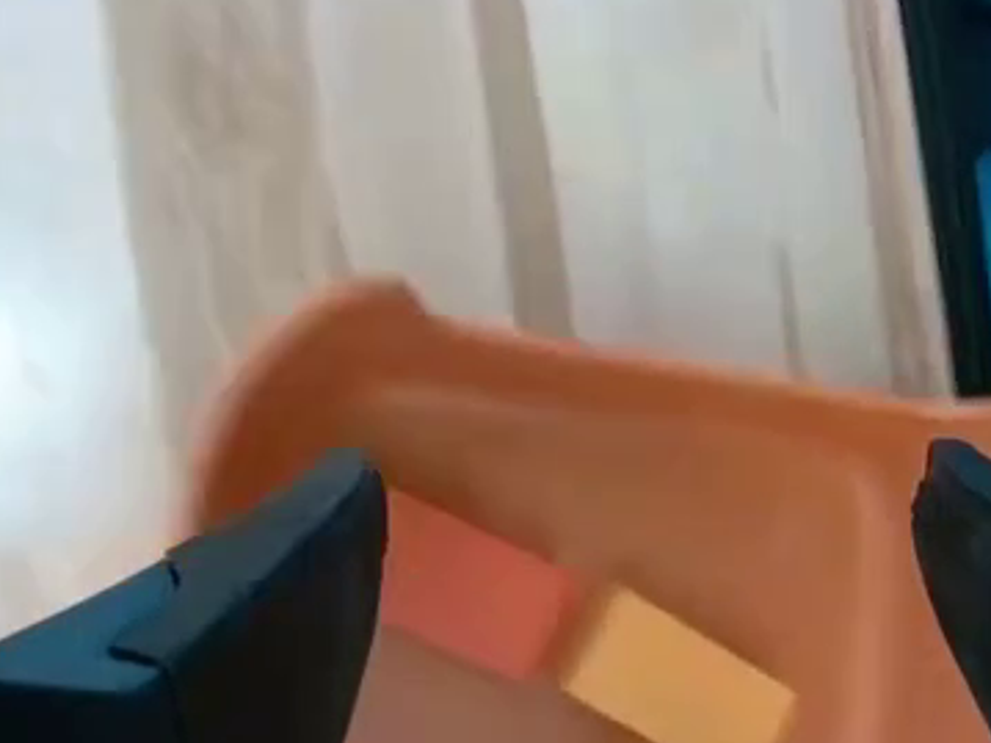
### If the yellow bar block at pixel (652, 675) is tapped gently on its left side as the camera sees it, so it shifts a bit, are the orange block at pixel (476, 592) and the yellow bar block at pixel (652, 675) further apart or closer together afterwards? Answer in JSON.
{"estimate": "further apart"}

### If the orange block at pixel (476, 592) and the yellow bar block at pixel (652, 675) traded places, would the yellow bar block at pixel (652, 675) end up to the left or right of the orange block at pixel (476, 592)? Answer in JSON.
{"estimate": "left"}

